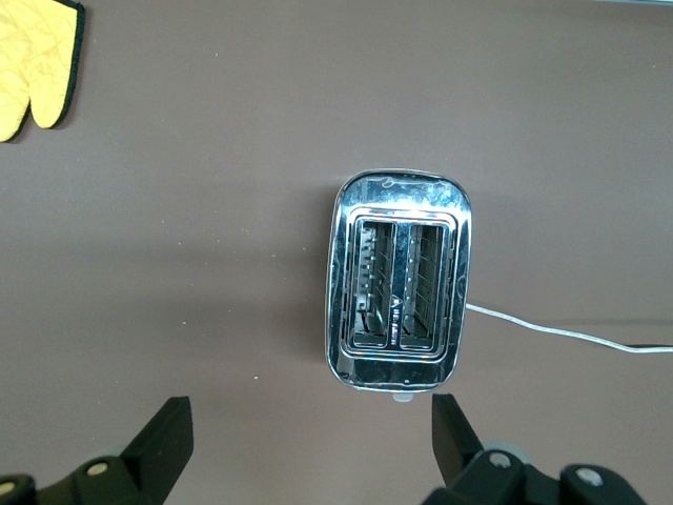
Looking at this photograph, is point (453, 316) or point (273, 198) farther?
point (273, 198)

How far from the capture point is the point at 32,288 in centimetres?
62.2

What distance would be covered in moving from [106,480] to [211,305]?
547 mm

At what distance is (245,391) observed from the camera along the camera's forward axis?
2.113ft

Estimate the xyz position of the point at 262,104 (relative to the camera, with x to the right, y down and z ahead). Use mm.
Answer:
(-113, -221, 601)

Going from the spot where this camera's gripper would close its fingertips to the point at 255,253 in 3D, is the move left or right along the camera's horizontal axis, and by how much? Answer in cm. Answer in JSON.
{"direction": "left", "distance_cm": 11.7}

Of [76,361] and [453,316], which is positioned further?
[76,361]

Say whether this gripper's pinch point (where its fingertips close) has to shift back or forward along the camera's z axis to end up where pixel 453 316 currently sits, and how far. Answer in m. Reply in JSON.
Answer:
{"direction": "forward", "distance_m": 0.291}

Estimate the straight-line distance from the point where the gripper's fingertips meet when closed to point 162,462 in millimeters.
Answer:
59

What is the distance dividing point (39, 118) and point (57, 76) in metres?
0.066

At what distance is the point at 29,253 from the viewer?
24.30 inches

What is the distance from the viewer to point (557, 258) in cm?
62.5

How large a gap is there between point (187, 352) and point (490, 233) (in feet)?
1.656

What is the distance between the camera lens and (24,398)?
640 millimetres

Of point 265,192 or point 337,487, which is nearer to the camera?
point 265,192

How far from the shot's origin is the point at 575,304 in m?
0.633

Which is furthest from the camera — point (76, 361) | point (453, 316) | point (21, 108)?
point (76, 361)

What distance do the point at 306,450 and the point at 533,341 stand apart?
1.321 feet

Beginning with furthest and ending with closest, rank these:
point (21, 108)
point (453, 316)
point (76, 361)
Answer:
1. point (76, 361)
2. point (21, 108)
3. point (453, 316)

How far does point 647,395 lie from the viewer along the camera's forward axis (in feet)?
2.126

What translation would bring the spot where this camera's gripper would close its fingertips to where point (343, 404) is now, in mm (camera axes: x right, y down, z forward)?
(18, 180, 484)

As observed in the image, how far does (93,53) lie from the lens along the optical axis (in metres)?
0.592

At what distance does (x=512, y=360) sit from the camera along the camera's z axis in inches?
25.26

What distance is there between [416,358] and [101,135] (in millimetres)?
552

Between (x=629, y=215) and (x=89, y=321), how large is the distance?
849mm

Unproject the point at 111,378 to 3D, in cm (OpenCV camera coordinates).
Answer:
(-35.9, 19.6, 63.8)

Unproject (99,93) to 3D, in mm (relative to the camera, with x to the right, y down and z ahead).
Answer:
(-355, -239, 597)
